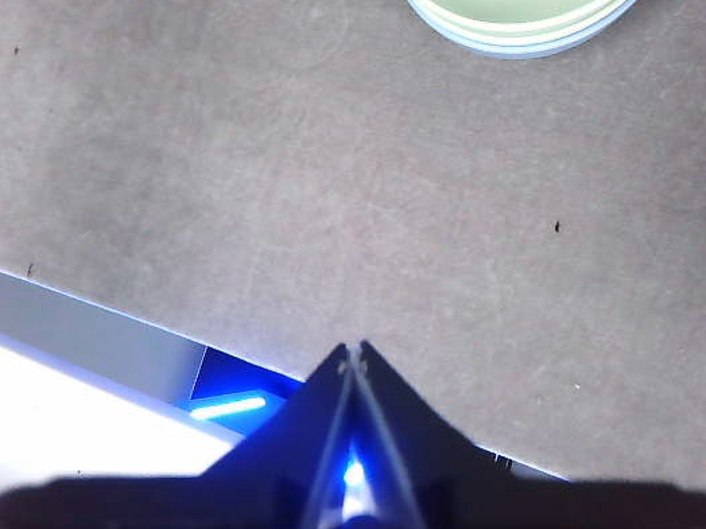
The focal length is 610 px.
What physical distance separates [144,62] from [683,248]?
348 mm

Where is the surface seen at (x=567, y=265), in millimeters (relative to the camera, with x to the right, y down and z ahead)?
(117, 1, 333)

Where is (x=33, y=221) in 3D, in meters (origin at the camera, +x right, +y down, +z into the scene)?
(-0.222, -0.030, 0.424)

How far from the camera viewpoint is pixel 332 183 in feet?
1.21

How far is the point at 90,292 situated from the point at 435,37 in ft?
0.91

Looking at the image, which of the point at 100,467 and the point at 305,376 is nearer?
the point at 305,376

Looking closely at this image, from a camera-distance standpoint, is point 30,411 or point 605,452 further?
point 30,411

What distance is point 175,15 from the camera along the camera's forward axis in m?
0.40

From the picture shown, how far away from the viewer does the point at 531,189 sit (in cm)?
33.8

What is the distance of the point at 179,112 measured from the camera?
1.303ft

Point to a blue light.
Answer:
[229, 409]

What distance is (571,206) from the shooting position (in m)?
0.33

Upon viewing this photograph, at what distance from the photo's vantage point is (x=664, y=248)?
1.049ft

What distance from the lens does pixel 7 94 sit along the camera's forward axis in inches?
17.06

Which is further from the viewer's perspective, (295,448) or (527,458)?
(527,458)

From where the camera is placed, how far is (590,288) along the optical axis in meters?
0.33

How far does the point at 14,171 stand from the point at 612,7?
0.39m

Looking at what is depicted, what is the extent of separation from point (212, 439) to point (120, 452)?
0.217 feet
